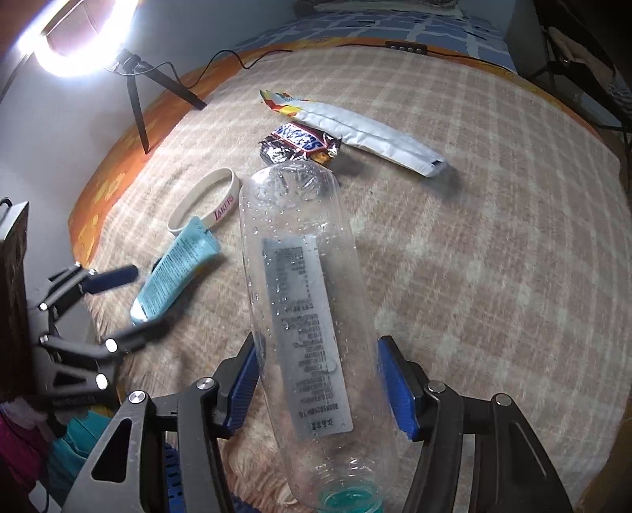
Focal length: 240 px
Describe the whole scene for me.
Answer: An empty clear plastic bottle lies on a cloth-covered surface between black gripper arms with blue pads. Near it are a long white wrapper, a crinkled snack wrapper, a white wristband and a small light blue packet. A bright lamp glows in the top left corner.
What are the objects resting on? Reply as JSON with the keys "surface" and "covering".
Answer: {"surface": "rounded table or platform", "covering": "beige checked cloth"}
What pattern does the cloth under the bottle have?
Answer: It has a faded plaid pattern in beige and off-white.
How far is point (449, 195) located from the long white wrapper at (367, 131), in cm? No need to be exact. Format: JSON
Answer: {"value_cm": 8}
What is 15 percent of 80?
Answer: 12
